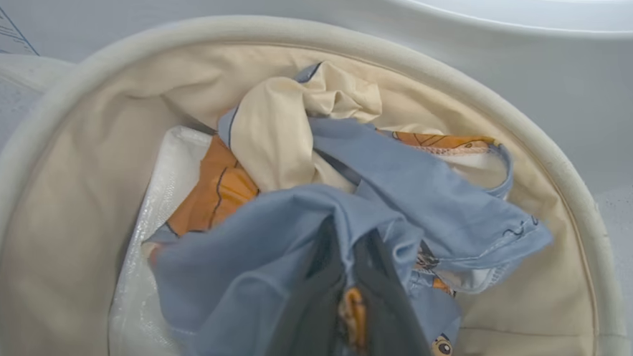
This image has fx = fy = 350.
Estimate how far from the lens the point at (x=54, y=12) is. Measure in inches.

Approx. 10.4 inches.

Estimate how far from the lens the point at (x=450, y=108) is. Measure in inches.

Approx. 8.4 inches.

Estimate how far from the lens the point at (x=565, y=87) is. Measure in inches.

Approx. 7.8 inches.

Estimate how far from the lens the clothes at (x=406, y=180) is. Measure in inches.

Approx. 6.1 inches.

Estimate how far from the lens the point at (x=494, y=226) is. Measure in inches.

Approx. 6.0 inches.

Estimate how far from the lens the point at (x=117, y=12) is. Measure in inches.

Approx. 9.6 inches.

